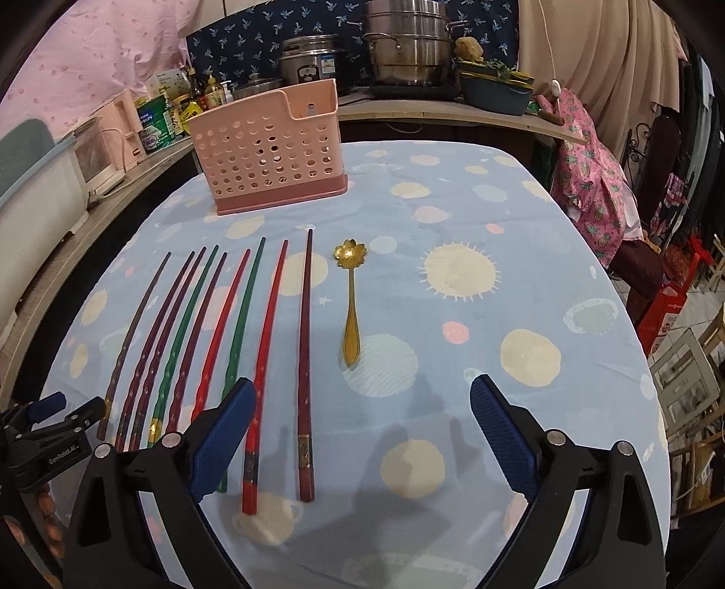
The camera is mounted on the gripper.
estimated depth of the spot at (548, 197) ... 30.7 centimeters
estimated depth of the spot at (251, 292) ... 23.3 centimeters
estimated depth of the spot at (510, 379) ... 16.0 centimeters
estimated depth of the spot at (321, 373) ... 18.0 centimeters
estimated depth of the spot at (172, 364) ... 18.9 centimeters
